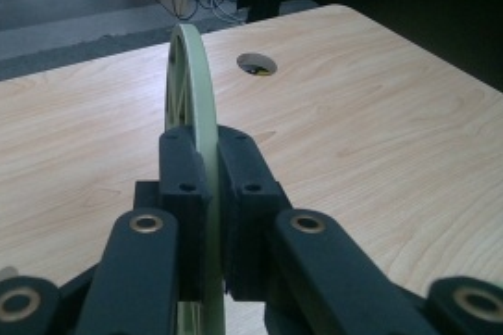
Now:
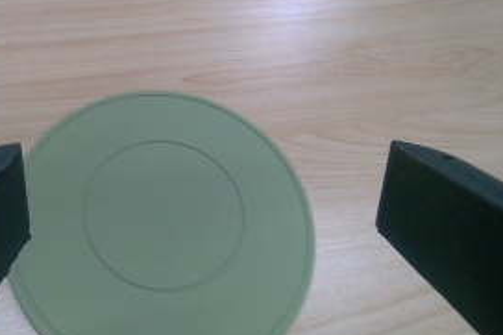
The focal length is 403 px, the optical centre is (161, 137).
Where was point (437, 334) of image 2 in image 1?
out of view
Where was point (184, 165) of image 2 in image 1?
out of view
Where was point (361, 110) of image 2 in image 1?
[88, 250]
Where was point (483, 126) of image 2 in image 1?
hidden
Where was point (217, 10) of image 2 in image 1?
out of view
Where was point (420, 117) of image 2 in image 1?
hidden
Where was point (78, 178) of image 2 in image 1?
out of view
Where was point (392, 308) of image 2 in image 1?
out of view
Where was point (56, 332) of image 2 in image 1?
out of view
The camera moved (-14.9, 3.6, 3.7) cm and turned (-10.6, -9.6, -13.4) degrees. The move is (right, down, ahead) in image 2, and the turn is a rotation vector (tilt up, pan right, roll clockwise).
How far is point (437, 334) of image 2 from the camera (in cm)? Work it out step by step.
Match in image 1: out of view, so can't triangulate
Depth ≈ 19.3 cm
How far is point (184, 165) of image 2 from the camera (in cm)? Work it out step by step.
Match in image 1: out of view, so can't triangulate
Depth ≈ 22.6 cm
